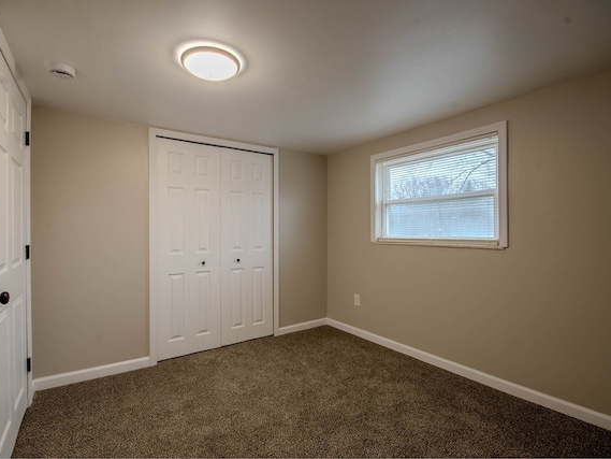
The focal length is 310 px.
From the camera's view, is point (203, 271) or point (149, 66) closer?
point (149, 66)

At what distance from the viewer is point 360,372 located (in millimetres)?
2750

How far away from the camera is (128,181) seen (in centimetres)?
276

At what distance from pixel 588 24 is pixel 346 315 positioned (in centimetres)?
325

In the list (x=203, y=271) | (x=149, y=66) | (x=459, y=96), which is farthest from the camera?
(x=203, y=271)

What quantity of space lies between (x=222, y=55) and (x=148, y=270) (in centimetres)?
205

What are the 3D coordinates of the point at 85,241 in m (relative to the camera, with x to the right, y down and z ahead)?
(-1.88, 0.10, 2.56)

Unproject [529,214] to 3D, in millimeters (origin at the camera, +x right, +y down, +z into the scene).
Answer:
(1649, -110, 2346)

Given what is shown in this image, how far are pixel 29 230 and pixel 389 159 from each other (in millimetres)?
3293

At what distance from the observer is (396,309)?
3.29 metres

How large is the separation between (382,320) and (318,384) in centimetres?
120

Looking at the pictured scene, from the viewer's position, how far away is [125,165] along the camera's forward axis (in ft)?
9.01

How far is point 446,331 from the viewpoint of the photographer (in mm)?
2868

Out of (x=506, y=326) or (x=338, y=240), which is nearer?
(x=506, y=326)

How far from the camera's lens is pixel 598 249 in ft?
6.72

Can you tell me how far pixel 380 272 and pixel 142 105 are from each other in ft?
9.16

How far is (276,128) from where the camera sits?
304 cm

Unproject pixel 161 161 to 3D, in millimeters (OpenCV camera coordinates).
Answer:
(-1404, -658, 2950)

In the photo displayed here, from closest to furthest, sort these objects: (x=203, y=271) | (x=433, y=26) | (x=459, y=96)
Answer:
1. (x=433, y=26)
2. (x=459, y=96)
3. (x=203, y=271)

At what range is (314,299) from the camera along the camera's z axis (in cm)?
406

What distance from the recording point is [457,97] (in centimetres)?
239

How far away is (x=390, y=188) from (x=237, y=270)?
6.32 feet
